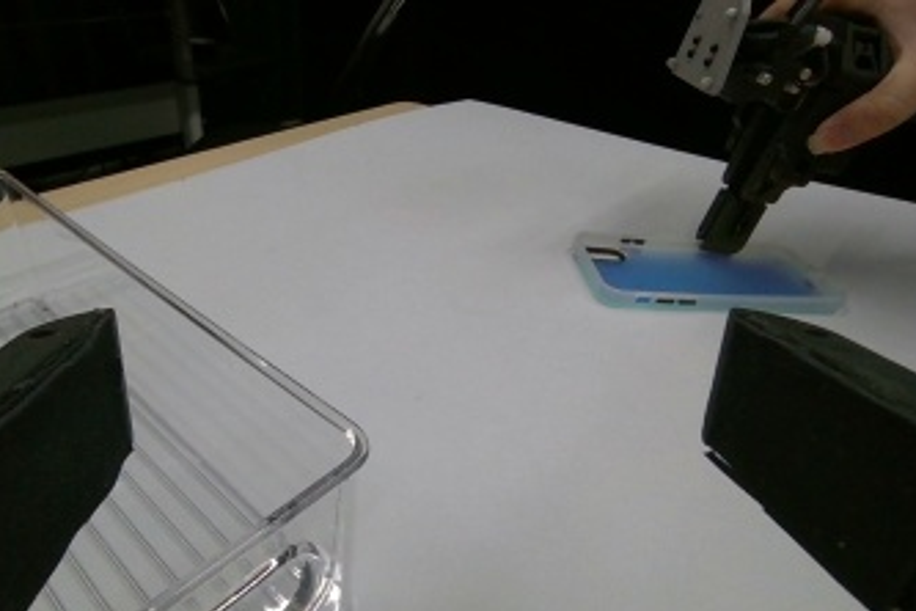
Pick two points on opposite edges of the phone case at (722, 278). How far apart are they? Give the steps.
Physical size ≈ 15.2 cm
Edge pixels: (583, 268), (835, 287)
Size in the image = sqrt((835 - 583)^2 + (287 - 268)^2) = 253 px
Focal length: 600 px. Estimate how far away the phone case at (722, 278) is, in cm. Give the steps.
Depth = focal length * physical size / size in the image = 600 * 15.2 / 253 = 36.0 cm
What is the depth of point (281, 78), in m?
2.265
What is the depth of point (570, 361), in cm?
29.9
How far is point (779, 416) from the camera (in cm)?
7.8
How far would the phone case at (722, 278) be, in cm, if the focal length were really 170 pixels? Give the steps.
Depth = focal length * physical size / size in the image = 170 * 15.2 / 253 = 10.2 cm
